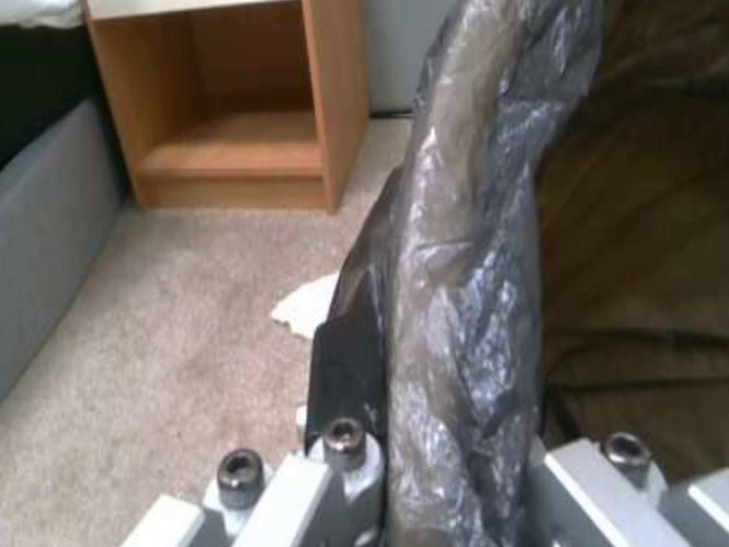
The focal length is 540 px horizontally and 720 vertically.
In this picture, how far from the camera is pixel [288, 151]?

98.9 cm.

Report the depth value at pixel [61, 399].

69.2 cm.

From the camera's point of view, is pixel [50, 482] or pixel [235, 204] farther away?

Pixel [235, 204].

